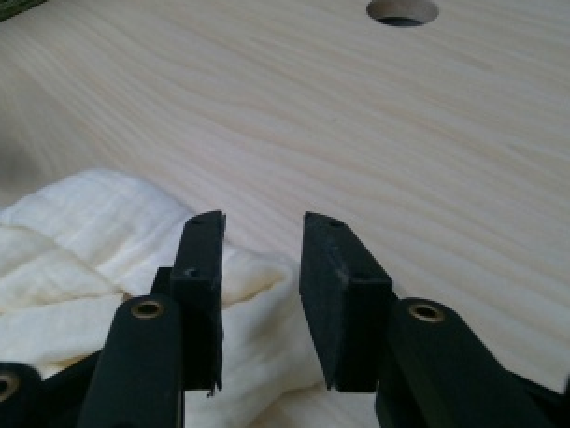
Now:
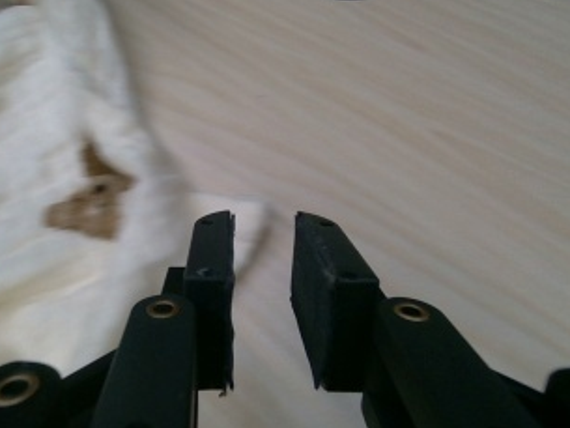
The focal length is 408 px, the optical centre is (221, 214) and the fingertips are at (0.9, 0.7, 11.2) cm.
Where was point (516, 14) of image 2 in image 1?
out of view
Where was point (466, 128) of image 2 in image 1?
[545, 141]
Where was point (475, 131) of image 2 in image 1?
[556, 144]
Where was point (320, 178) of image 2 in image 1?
[400, 194]
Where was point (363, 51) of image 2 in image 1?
[428, 73]
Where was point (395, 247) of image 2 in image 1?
[485, 260]
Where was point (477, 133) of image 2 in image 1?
[558, 146]
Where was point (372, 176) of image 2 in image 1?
[453, 191]
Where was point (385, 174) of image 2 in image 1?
[466, 189]
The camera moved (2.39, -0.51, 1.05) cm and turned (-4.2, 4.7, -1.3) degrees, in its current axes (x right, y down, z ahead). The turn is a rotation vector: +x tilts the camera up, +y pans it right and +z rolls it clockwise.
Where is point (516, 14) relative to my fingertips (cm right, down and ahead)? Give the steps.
Match in image 1: out of view, so can't triangulate
Estimated depth ≈ 25.4 cm
Right of the camera ≈ 18.6 cm
Down from the camera ≈ -12.7 cm
From the fingertips = (right, down, depth) − fingertips = (18.6, -12.7, 25.4) − (0.9, 0.7, 11.2) = (17.7, -13.4, 14.2) cm
Between the fingers? no
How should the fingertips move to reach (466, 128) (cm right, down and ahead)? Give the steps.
Match in image 1: (545, 141)
Lens distortion: small
With the camera's turn undone = (545, 141) rotated by (4.2, -4.7, 1.3) degrees = (500, 122)
Shift in x = 500 − 466 = 34 px
Pixels from centre = 500 − 221 = 279 px
Depth = (focal length × move right − pixels from centre × move ahead) ÷ shift = (408 × 2.39 − 279 × 1.05) ÷ 34 = (975.12 − 292.95) ÷ 34 = 682.17 ÷ 34 = 20.1 cm
Right of the camera = (x − centre x) × depth ÷ focal length = (466 − 221) × 20.1 ÷ 408 = 12.1 cm
Down from the camera = (y − centre y) × depth ÷ focal length = (128 − 214) × 20.1 ÷ 408 = -4.2 cm
From the fingertips = (right, down, depth) − fingertips = (12.1, -4.2, 20.1) − (0.9, 0.7, 11.2) = (11.2, -4.9, 8.9) cm
Between the fingers? no
